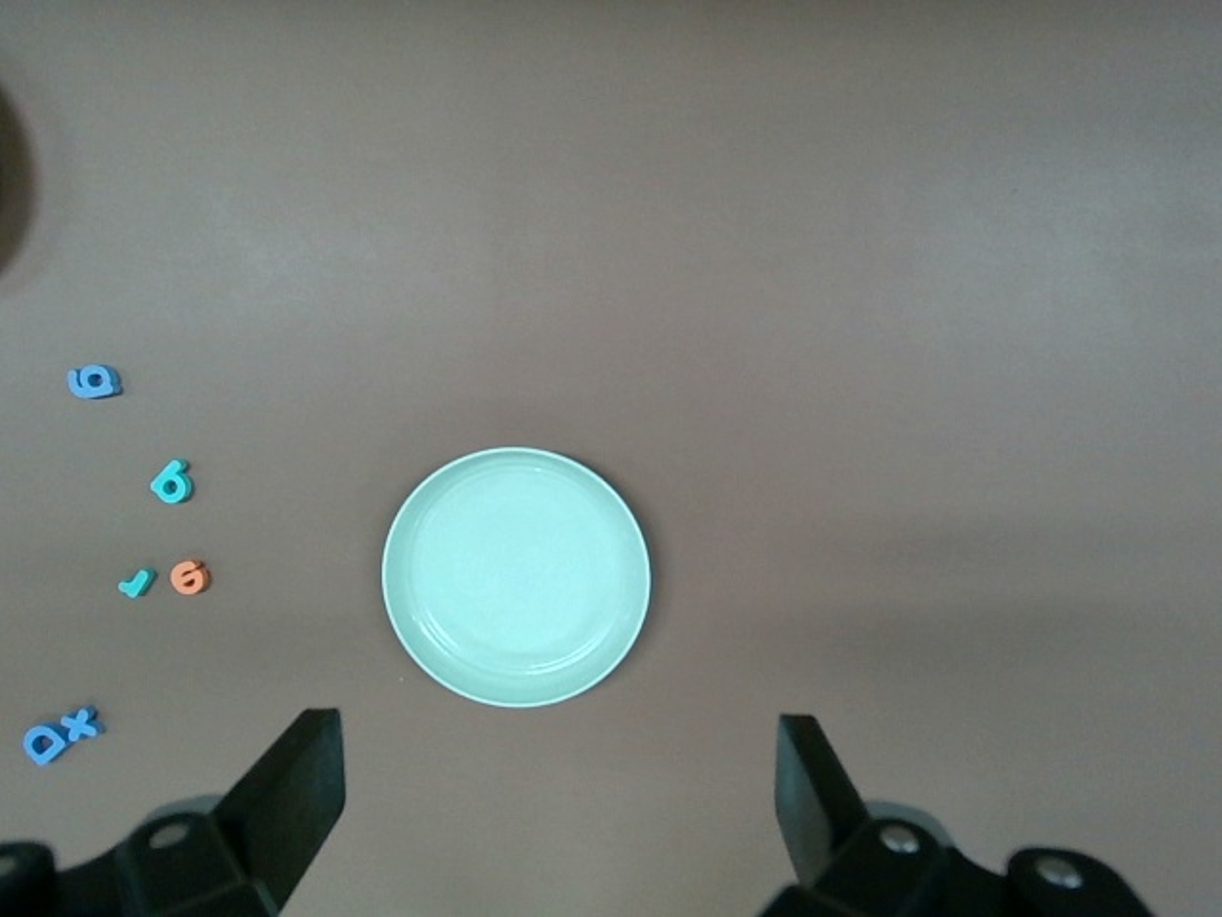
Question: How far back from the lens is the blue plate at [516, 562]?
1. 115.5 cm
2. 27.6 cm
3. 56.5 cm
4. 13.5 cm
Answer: 3

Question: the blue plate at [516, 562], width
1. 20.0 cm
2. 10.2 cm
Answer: 1

